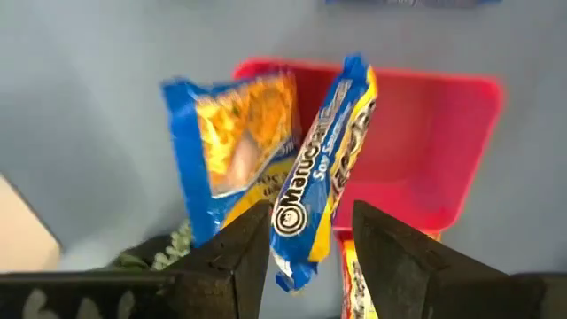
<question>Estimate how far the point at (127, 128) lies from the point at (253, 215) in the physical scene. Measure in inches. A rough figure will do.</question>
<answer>8 inches.</answer>
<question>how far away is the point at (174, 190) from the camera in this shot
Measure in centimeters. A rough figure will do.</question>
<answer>28 centimeters.</answer>
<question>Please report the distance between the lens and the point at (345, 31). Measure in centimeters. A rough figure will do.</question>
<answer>23 centimeters.</answer>
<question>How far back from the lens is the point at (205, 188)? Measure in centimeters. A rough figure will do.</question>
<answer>15 centimeters.</answer>
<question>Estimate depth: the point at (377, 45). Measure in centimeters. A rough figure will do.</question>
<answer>23 centimeters.</answer>
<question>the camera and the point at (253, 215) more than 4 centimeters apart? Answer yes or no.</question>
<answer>Yes.</answer>
